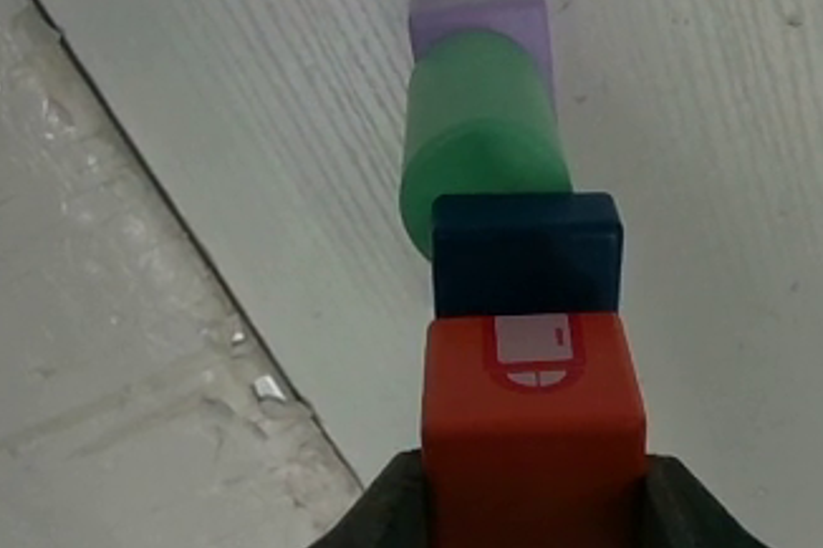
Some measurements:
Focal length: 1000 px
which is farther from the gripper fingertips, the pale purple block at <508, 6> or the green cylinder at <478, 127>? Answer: the pale purple block
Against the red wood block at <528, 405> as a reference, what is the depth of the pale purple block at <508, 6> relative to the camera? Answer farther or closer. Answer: farther
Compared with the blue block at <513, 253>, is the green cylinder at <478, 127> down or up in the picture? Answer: up
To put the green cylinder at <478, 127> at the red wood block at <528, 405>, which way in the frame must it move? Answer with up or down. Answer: down
